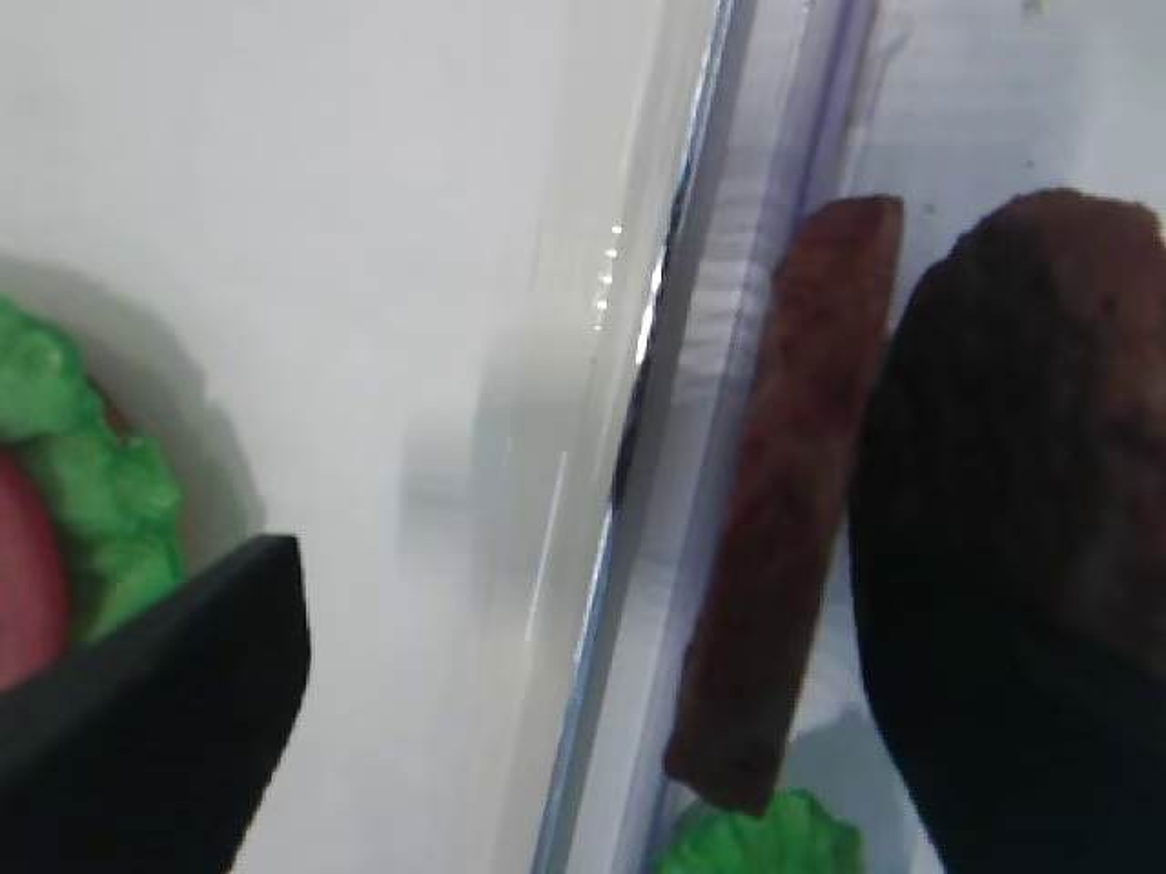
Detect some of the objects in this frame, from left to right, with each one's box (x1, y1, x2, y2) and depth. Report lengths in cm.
- red tomato slice: [0, 452, 69, 692]; 16.4 cm
- green lettuce: [0, 297, 184, 645]; 16.8 cm
- clear plastic container: [568, 0, 1166, 874]; 17.3 cm
- brown sausage: [665, 197, 904, 816]; 10.2 cm

